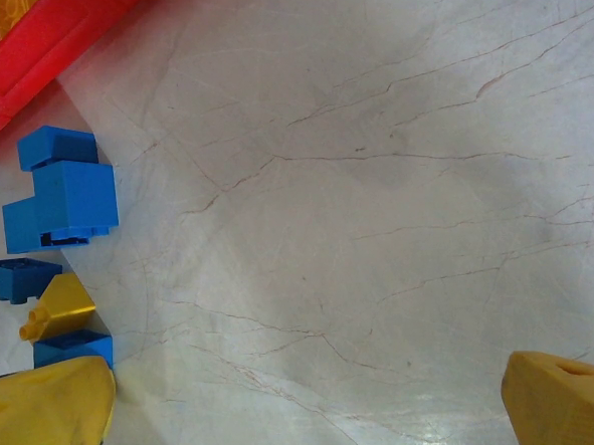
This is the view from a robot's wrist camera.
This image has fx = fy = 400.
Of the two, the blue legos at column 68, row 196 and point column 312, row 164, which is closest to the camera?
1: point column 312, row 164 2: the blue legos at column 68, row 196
1
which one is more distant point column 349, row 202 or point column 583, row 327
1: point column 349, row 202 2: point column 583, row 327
1
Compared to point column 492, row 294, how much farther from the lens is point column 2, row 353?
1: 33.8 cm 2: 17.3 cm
2
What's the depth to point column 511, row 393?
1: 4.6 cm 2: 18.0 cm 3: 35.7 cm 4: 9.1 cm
4
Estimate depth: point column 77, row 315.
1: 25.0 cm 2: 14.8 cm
1
